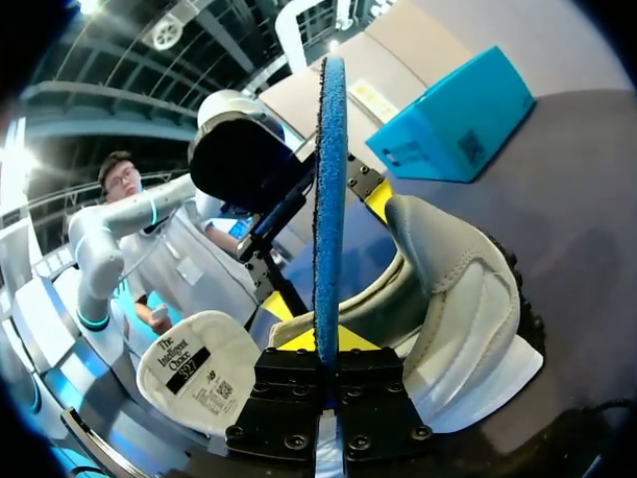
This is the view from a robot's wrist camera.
farther target (the surface at (225, 74), the insole at (328, 178)): surface at (225, 74)
nearest to cam (the surface at (396, 325)|the surface at (464, 216)): surface at (396, 325)
farther of the surface at (432, 105) and the surface at (163, 202): surface at (163, 202)
the surface at (387, 233) range from camera (inches): 15.1
sensor-to-surface at (393, 180) distance (inches): 24.1
